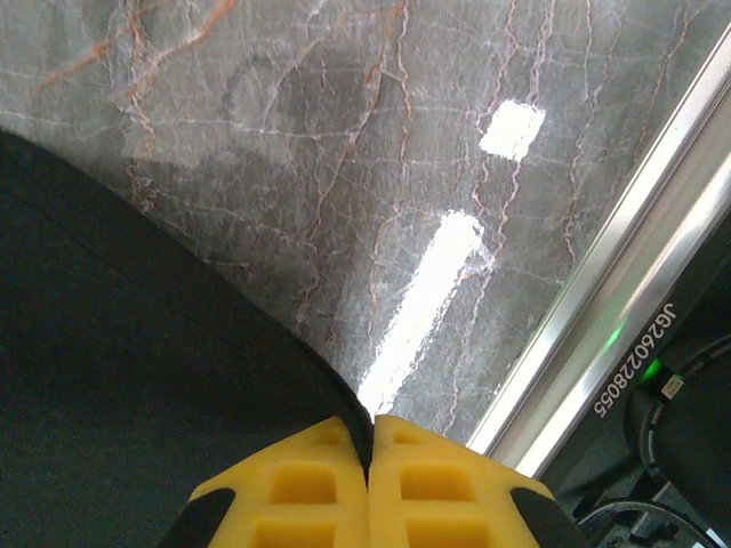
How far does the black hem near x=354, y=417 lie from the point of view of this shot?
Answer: Approx. 0.087 m
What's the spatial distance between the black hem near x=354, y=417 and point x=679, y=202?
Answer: Approx. 0.117 m
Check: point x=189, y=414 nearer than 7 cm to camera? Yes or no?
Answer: No
